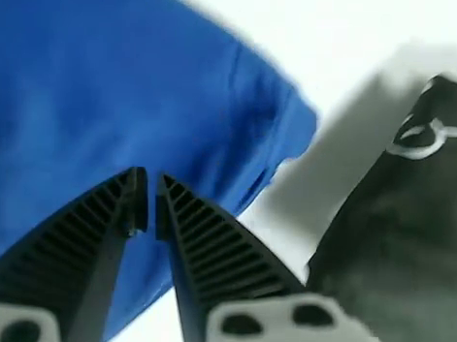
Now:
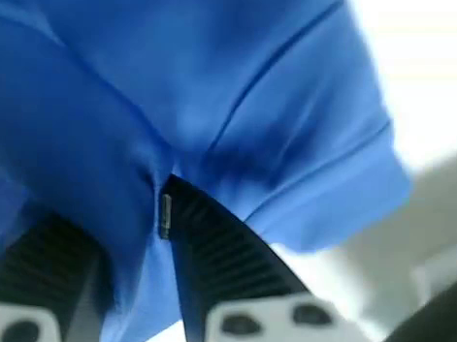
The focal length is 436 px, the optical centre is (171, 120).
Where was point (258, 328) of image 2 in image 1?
on the gripper
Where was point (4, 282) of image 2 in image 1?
on the gripper
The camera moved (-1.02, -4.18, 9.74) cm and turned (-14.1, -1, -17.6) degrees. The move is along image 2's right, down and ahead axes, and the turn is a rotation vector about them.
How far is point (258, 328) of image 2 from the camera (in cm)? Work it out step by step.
In image 1: it moves with the camera, so can't triangulate
Depth by eye: about 7.2 cm
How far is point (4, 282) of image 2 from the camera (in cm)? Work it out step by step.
In image 1: it moves with the camera, so can't triangulate
Depth by eye: about 8.4 cm
